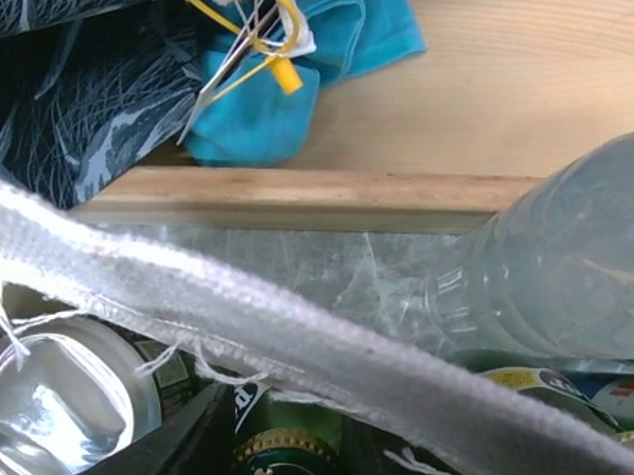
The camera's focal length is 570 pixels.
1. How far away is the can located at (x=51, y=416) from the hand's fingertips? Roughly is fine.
65 millimetres.
